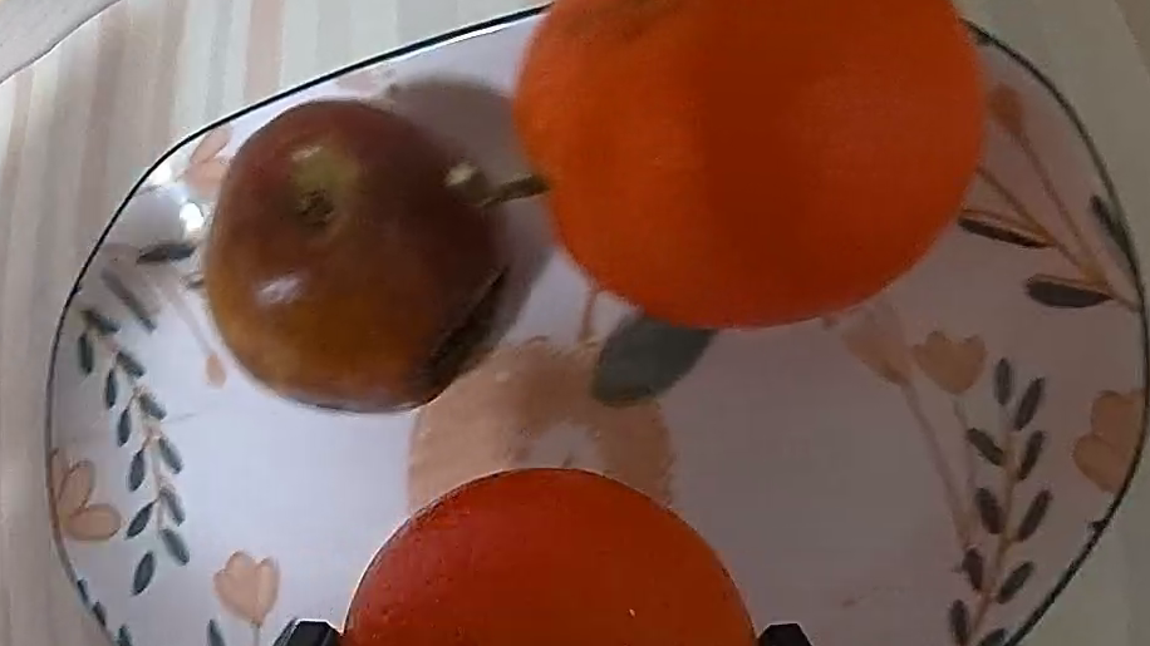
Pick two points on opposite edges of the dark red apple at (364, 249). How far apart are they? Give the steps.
True size ~ 5.9 cm
Edge pixels: (282, 396), (431, 130)
Apparent size = sqrt((431 - 282)**2 + (396 - 130)**2) = 305 px
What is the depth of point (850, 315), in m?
0.155
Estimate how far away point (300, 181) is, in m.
0.132
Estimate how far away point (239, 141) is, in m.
0.189
